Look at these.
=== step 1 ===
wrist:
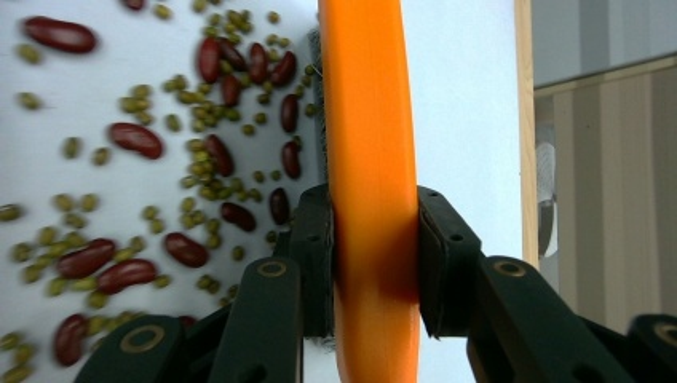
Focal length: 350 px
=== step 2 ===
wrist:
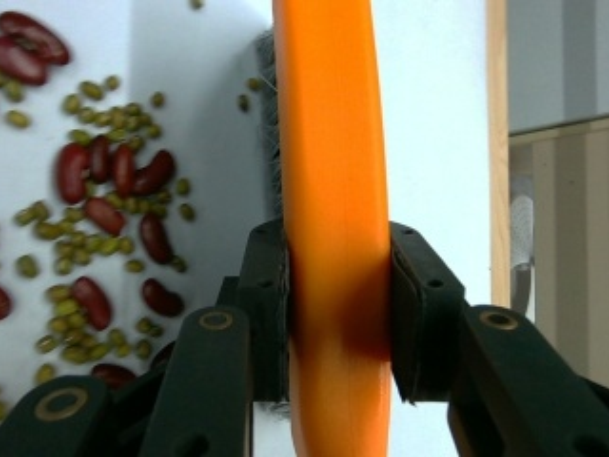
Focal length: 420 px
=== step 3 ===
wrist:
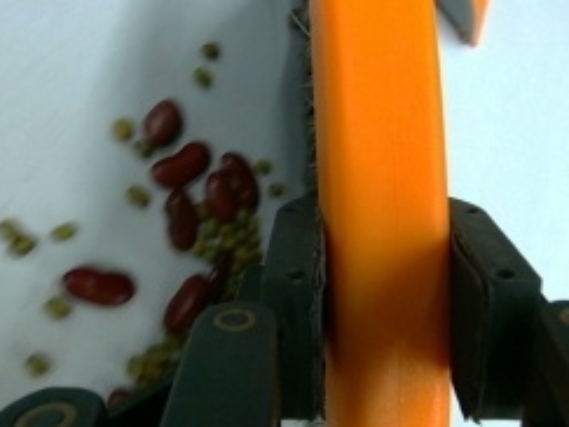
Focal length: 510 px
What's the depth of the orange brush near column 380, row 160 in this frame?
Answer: From the lens, the orange brush near column 380, row 160 is about 8.1cm away.
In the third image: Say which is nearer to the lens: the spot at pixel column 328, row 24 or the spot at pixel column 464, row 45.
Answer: Of the spot at pixel column 328, row 24 and the spot at pixel column 464, row 45, nearest the camera position is the spot at pixel column 328, row 24.
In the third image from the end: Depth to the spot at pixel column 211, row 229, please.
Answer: The depth of the spot at pixel column 211, row 229 is 12.2cm.
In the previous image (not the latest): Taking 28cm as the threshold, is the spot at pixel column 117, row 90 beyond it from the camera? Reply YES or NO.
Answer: NO
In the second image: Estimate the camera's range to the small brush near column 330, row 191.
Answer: The small brush near column 330, row 191 has a depth from the camera of 8.3cm.
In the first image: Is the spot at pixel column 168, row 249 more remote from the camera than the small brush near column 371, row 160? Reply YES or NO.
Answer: YES
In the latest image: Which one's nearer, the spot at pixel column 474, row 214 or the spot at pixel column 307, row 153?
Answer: Between the spot at pixel column 474, row 214 and the spot at pixel column 307, row 153, the one more in the foreground is the spot at pixel column 474, row 214.
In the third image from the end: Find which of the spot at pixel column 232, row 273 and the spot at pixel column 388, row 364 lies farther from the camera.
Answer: Of the spot at pixel column 232, row 273 and the spot at pixel column 388, row 364, the one sitting further away is the spot at pixel column 232, row 273.
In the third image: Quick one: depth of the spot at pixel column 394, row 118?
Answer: From the look of it, the spot at pixel column 394, row 118 is 8.1cm from the camera.
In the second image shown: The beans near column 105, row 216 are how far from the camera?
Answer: The depth of the beans near column 105, row 216 is 11.2cm.
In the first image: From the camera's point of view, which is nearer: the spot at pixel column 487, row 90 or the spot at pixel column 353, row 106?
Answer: Of the spot at pixel column 487, row 90 and the spot at pixel column 353, row 106, nearest the camera position is the spot at pixel column 353, row 106.
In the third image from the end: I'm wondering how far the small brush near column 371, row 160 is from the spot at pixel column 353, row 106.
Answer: The real-world distance between the spot at pixel column 353, row 106 and the small brush near column 371, row 160 is approximately 1.4cm.
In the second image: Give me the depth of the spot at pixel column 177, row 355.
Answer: Along the camera's viewing axis, the spot at pixel column 177, row 355 is 6.0cm out.
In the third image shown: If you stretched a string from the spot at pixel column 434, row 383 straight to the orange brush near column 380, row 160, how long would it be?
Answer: The distance separating the spot at pixel column 434, row 383 and the orange brush near column 380, row 160 is roughly 3.8cm.
